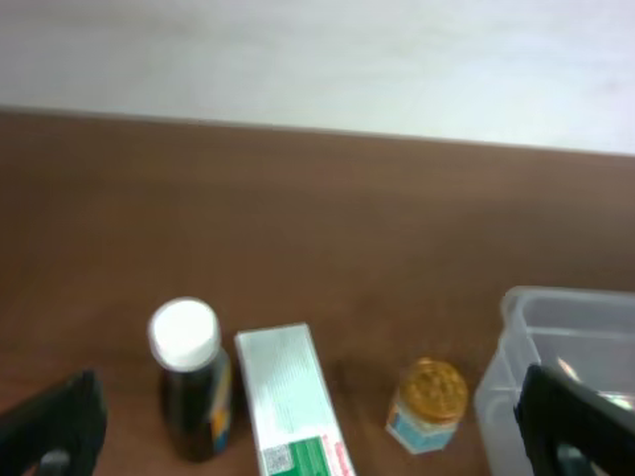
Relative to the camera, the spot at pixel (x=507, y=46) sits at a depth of 55.2 centimeters.
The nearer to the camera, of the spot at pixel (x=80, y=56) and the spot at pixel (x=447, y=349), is the spot at pixel (x=447, y=349).
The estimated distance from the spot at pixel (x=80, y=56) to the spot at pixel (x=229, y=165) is 25.4 centimeters.
